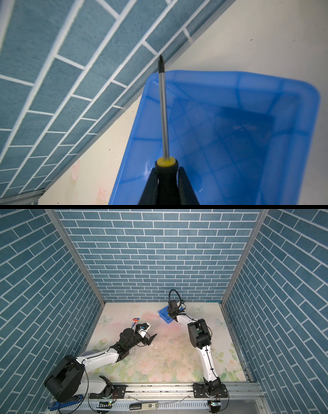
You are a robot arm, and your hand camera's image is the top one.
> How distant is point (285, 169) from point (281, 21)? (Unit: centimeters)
15.1 centimeters.
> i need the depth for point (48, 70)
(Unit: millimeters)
163 millimeters.
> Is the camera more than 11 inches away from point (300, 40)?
No.
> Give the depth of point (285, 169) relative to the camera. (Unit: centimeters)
6.7 centimeters.
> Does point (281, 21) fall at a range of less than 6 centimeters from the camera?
No.
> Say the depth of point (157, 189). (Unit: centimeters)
6.8 centimeters.
